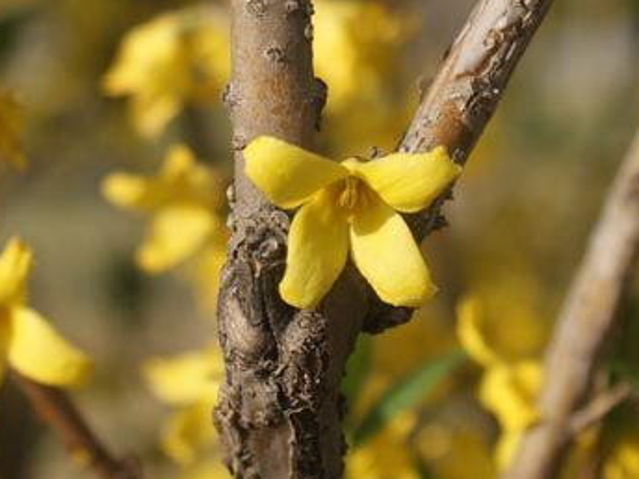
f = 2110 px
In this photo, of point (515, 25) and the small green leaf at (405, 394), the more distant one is the small green leaf at (405, 394).
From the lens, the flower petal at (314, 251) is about 22.7 centimeters away.
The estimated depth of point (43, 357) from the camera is 26.5 centimeters.
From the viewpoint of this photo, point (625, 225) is 29.6 centimeters away.
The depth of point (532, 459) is 29.8 centimeters.
